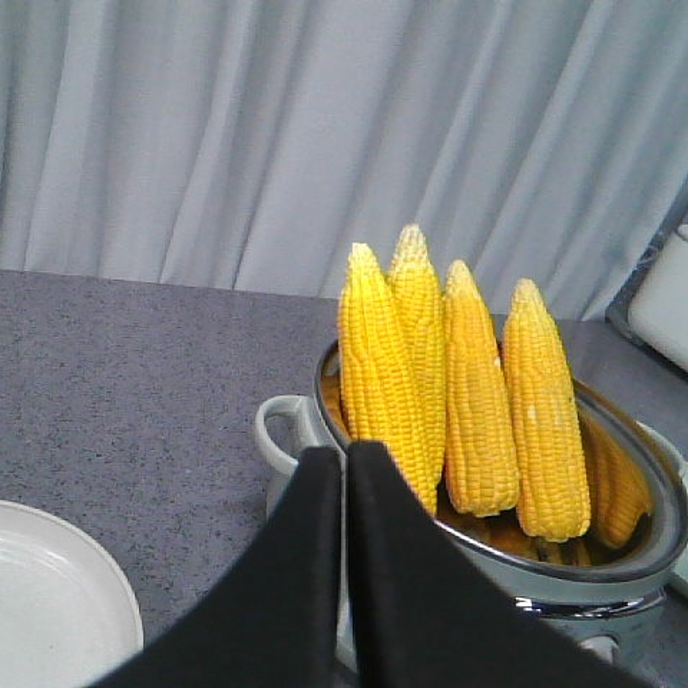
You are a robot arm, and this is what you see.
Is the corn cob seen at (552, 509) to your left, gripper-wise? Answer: no
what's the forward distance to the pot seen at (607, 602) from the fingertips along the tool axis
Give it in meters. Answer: 0.173 m
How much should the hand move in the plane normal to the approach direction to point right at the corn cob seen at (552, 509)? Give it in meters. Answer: 0.144 m to the right, then 0.220 m down
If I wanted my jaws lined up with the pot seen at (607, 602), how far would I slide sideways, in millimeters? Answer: 134 mm to the right
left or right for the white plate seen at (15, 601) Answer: left
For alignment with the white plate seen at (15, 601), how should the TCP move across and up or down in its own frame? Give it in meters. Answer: 0.173 m to the left, then 0.214 m down
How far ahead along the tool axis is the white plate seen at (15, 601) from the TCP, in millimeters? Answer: 204 mm
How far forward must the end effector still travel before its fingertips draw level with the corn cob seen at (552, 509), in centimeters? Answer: 28.6 cm
